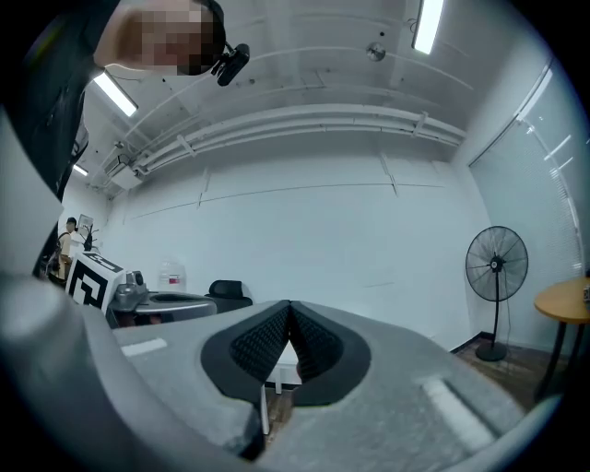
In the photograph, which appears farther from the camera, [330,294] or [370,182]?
[370,182]

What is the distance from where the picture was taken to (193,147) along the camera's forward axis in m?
1.445

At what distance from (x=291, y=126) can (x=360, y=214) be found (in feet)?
4.057

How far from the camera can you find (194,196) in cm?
175.2

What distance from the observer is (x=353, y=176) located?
1498mm

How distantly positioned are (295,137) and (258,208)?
1218mm

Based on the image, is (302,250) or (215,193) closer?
(302,250)

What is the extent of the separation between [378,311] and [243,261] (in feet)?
4.668

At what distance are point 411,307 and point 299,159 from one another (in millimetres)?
2100

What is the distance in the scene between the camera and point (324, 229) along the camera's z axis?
4.524ft

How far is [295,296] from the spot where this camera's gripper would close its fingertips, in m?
1.259

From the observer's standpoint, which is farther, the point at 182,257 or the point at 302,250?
the point at 182,257

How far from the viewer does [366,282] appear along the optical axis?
3.873 ft

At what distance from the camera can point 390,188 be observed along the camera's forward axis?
1.392 metres

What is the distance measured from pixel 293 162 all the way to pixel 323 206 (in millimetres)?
728

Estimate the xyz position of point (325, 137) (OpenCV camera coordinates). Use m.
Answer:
(0.479, -1.355, 1.732)

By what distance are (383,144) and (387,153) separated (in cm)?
19.3

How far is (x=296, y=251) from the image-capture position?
1357mm

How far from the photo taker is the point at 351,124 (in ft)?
4.177

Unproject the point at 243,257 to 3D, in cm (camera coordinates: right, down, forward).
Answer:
(-51.0, 26.1, 141.4)

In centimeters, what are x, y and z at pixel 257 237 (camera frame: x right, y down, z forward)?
(-36.7, 4.7, 145.5)

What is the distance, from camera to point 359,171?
1.509 metres

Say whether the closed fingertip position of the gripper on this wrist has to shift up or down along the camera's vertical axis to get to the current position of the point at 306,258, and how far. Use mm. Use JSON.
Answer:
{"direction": "down", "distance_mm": 195}

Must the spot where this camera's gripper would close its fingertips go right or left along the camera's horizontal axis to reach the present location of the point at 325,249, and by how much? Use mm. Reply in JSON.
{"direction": "right", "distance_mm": 333}

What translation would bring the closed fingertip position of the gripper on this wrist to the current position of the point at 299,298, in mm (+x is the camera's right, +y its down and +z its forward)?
(72, 558, 1125)
